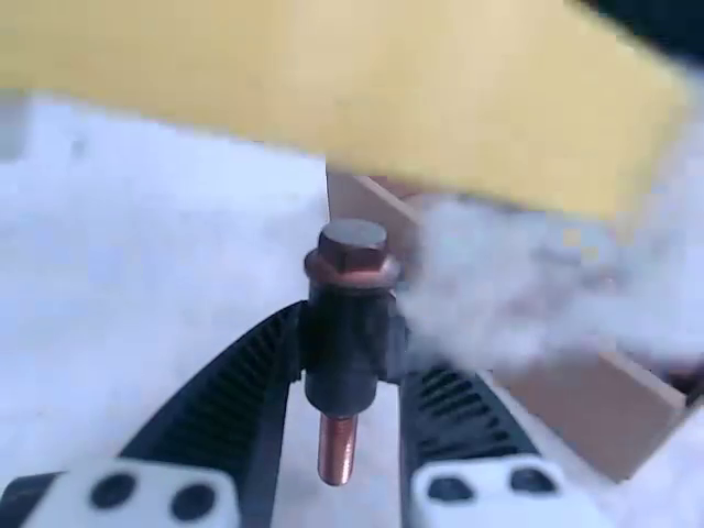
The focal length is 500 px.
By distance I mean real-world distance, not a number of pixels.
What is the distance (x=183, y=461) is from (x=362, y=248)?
0.180ft

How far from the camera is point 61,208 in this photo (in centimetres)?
29.3

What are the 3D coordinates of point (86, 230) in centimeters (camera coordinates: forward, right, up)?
(27.4, -14.2, 1.4)

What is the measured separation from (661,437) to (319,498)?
0.325 ft

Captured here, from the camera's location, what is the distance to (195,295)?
9.10 inches

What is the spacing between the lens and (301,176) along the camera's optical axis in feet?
1.012

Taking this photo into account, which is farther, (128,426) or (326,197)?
(326,197)

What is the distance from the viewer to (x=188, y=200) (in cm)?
29.3

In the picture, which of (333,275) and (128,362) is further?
(128,362)

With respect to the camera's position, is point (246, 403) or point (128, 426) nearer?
point (246, 403)

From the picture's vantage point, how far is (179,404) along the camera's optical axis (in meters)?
0.093

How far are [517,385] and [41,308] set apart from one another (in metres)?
0.206

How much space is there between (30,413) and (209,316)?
0.242 feet

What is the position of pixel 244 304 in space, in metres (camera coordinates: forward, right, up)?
(0.225, -0.045, -0.021)

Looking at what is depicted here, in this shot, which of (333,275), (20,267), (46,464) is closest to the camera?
(333,275)

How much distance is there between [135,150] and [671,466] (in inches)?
13.43

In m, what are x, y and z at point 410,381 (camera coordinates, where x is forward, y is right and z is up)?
(0.101, 0.013, -0.025)

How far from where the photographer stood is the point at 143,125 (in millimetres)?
379

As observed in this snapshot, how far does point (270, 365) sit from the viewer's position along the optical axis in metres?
0.106

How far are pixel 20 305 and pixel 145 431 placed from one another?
18.4cm

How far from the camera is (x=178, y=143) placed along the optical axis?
13.86 inches

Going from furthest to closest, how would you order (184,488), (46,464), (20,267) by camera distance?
(20,267), (46,464), (184,488)

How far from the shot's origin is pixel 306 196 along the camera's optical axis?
0.955 feet
